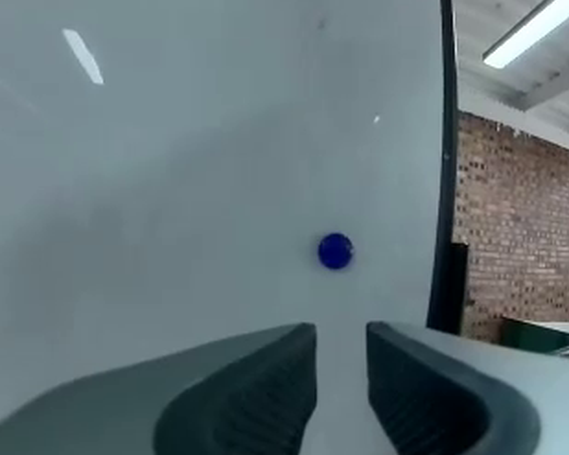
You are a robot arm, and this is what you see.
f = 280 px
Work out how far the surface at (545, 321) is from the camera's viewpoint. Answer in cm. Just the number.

242.3

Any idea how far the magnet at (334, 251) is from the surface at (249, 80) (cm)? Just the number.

17.8

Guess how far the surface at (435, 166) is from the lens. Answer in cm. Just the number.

26.5

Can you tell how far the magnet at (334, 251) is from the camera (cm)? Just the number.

24.5

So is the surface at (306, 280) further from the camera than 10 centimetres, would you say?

yep

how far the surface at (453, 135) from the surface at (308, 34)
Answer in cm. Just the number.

20.2

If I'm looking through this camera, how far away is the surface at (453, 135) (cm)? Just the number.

26.8

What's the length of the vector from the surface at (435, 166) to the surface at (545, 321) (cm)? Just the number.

383.4

